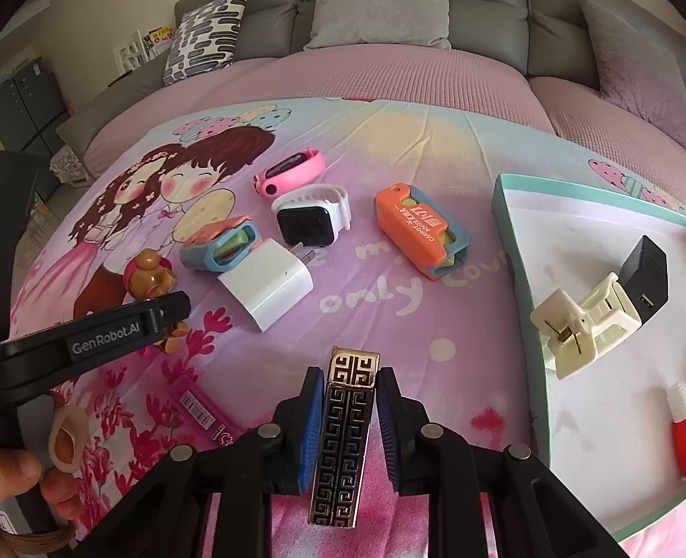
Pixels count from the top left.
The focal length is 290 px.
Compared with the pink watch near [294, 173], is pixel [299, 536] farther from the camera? No.
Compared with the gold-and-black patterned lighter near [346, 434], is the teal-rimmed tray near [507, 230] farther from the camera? Yes.
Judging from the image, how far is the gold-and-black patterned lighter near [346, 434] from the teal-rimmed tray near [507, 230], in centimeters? Roughly 14.6 centimeters.
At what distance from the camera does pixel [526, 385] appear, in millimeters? Roughly 123 millimeters.
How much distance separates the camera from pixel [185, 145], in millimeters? Roughly 335 millimeters.
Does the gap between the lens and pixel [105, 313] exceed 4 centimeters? Yes.
